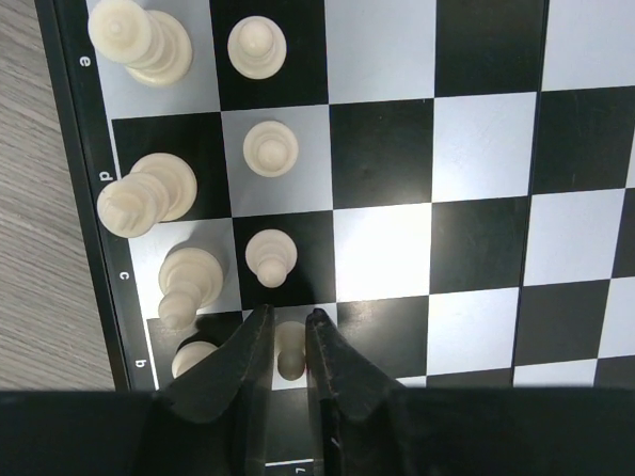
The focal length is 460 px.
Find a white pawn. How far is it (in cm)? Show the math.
Location: (272, 253)
Opposite edges: (254, 273), (290, 237)
Size in pixels = √((290 - 254)² + (273 - 237)²) = 51 px
Real size ≈ 1.6 cm
Depth = focal length · real size / size in pixels = 460 · 1.6 / 51 = 14.4 cm
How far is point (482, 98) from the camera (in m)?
0.137
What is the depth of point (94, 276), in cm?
14.8
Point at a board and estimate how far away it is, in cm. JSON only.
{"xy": [517, 186], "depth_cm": 14.6}
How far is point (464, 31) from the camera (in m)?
0.131
